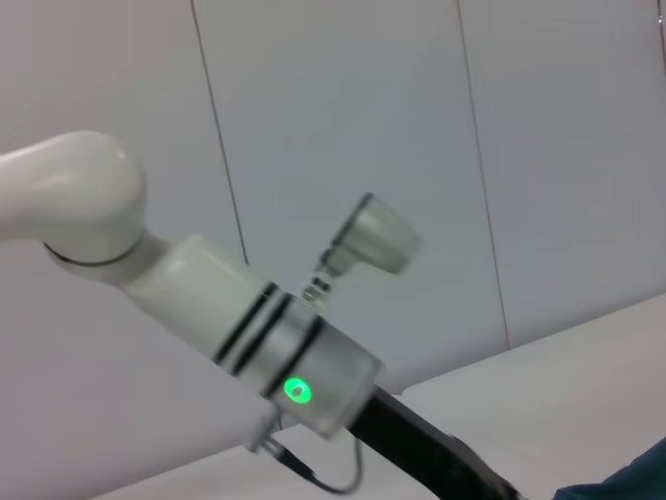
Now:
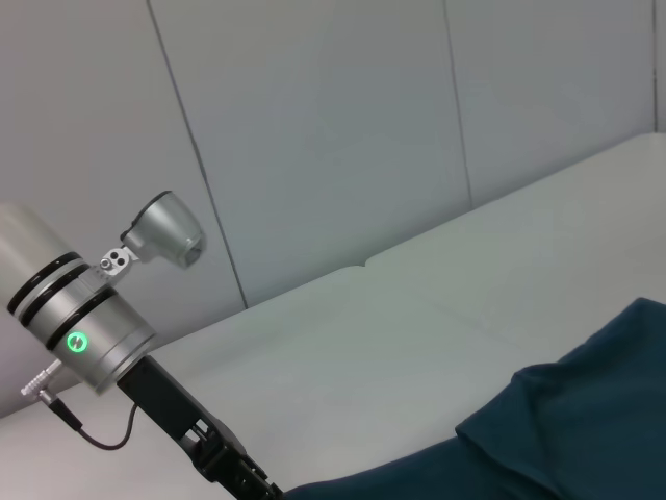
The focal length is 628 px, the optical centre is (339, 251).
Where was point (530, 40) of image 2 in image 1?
[561, 194]
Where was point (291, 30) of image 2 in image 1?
[343, 170]
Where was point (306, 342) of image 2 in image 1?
[339, 461]
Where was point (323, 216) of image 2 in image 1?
[361, 342]
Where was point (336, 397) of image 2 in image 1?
out of view
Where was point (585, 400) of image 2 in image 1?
out of view
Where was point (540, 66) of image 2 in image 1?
[572, 218]
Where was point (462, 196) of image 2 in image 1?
[499, 335]
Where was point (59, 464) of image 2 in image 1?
out of view
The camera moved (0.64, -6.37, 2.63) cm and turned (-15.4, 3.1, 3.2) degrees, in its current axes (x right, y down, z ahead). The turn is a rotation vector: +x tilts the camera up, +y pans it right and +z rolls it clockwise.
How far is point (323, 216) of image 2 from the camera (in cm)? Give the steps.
Same point in image 1: (361, 342)
Lens distortion: small
With the camera's turn undone = (361, 342) rotated by (15.4, -3.1, -3.2) degrees = (327, 172)
Parallax in y = 172 − 216 = -44 px
Pixels from centre = 172 − 251 = -79 px
Depth = (focal length × move down − pixels from centre × move ahead) ÷ parallax = (628 × (-6.37) − (-79) × 2.63) ÷ (-44) = (-4000.36 − (-207.77)) ÷ (-44) = -3792.59 ÷ (-44) = 86.2 cm
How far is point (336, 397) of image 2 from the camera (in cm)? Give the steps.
Same point in image 1: out of view, so can't triangulate
Depth by eye ≈ 60.4 cm
